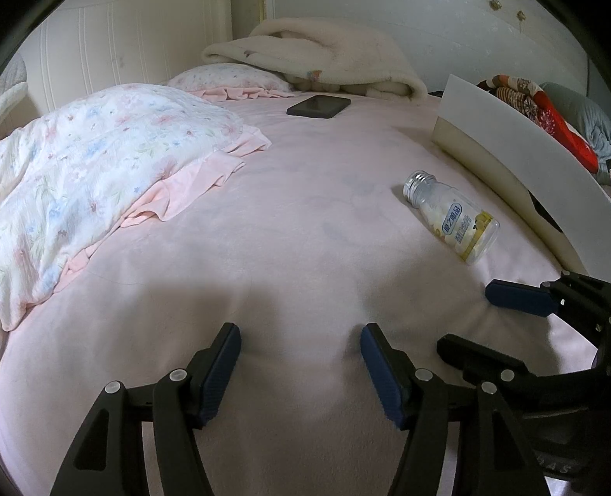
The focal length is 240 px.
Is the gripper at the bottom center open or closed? Open
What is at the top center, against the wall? It is a folded cream fleece blanket.
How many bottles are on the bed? There is one bottle on the bed.
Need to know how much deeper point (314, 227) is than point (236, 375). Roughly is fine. 7 centimetres
